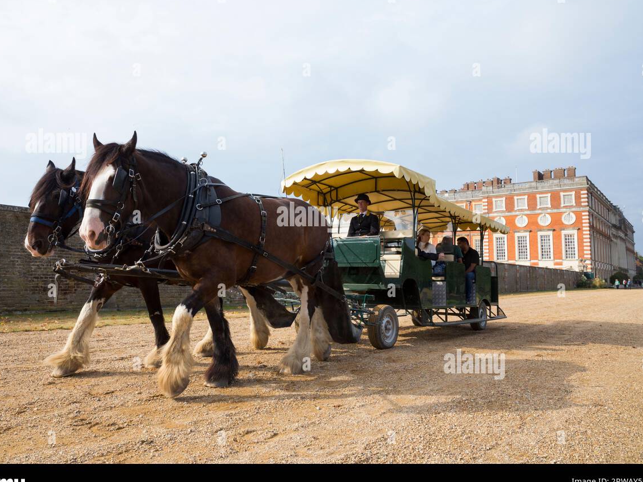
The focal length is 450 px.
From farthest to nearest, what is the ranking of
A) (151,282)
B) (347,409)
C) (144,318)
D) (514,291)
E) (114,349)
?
(514,291) > (144,318) > (114,349) > (151,282) > (347,409)

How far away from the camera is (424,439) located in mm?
3158

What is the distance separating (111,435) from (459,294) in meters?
7.33

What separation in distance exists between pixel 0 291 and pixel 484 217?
12050 millimetres

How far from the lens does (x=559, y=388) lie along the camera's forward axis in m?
4.61

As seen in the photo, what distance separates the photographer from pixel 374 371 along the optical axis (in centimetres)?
541

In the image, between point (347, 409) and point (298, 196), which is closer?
point (347, 409)

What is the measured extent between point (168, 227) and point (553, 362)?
16.8ft

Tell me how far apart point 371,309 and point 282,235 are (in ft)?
8.02

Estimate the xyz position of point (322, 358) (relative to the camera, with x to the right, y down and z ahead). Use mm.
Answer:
(16, 1585, 6048)

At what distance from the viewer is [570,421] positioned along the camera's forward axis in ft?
11.7

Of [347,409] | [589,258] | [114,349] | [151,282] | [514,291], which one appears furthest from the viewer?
[589,258]

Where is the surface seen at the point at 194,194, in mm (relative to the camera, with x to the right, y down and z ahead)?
(-1259, -462, 4426)

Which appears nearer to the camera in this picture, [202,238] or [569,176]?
[202,238]

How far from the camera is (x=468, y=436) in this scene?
127 inches

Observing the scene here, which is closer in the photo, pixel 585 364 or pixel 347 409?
pixel 347 409

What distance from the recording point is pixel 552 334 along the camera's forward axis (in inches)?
352

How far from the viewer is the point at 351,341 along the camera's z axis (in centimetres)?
642

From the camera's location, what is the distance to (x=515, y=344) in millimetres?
7698

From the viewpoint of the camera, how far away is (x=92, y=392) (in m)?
4.29

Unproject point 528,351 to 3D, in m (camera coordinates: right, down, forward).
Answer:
(3.12, 1.67, 6.91)

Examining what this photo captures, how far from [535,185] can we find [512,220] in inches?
216
